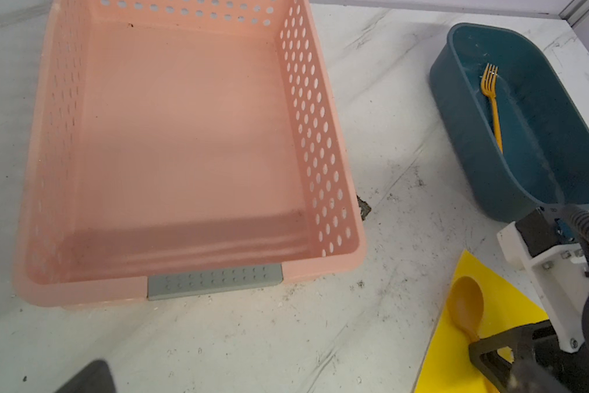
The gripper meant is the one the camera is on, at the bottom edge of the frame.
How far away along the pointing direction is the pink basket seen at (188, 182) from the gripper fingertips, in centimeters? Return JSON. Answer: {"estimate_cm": 24.0}
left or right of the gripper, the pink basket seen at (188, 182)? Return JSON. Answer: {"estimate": "left"}
